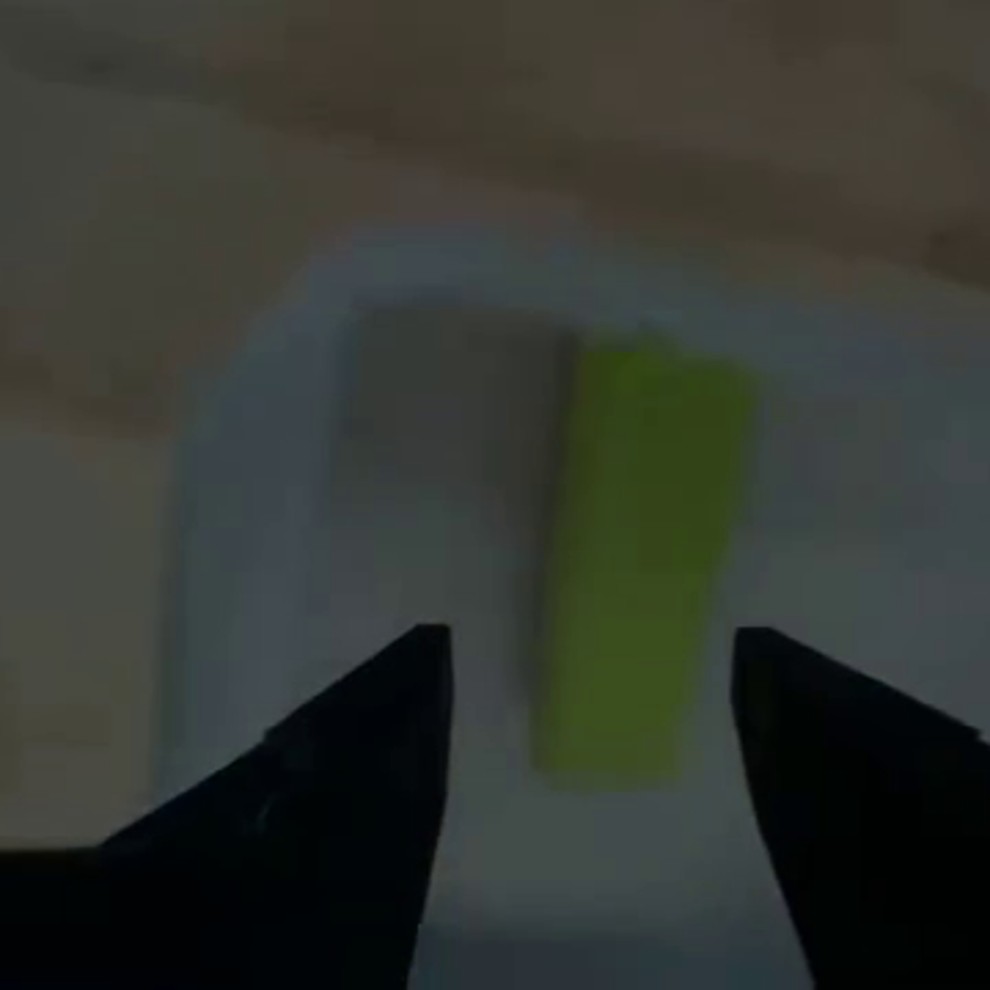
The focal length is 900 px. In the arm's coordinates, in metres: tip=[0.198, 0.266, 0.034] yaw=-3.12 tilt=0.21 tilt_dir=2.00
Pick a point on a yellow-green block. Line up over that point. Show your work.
Yellow-green block: pixel (650, 496)
Going straight down, the gripper lands at: (561, 497)
Gap right in the image ≈ 0.014 m
Gap up in the image ≈ 0.000 m
Image right, in the arm's axes = (cos(yaw), sin(yaw)) = (cos(-3.12), sin(-3.12)) = (-1.000, -0.022)
Image up, in the arm's axes = (-sin(yaw), cos(yaw)) = (0.022, -1.000)
Move = gap right × image right + gap up × image up = 0.014 × (-1.000, -0.022) + 0.000 × (0.022, -1.000) = (-0.014, 0.000) m
Target = tip + move = (0.198, 0.266) + (-0.014, 0.000) = (0.184, 0.266) m
Distance to move = √((-0.014)² + 0.000²) = 0.014 m
Lined up before the move (within 0.02 m)? 0.014 < 0.02, so yes
